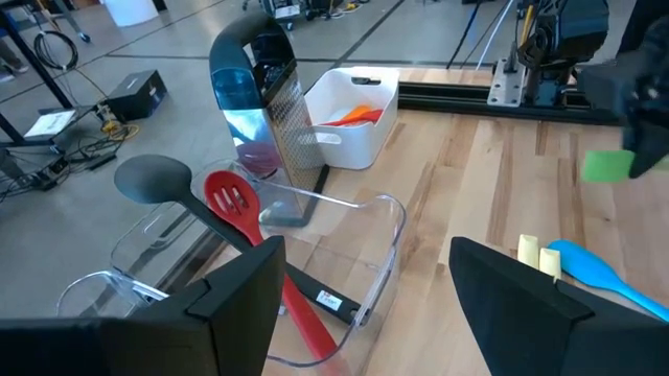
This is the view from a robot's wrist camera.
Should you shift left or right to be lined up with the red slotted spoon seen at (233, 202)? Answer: Left
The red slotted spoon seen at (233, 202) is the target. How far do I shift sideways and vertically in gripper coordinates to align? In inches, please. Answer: Left: 5.2in and down: 3.6in
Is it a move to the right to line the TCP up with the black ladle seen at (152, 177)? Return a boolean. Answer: False
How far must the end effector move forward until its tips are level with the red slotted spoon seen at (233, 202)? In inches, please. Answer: 10.5in
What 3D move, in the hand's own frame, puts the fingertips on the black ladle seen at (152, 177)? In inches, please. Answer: Left: 8.8in, down: 2.4in and forward: 10.6in
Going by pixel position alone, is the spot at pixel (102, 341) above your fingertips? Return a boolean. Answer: False
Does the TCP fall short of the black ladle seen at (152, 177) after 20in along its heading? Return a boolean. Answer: False
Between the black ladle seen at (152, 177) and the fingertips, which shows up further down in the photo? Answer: The fingertips
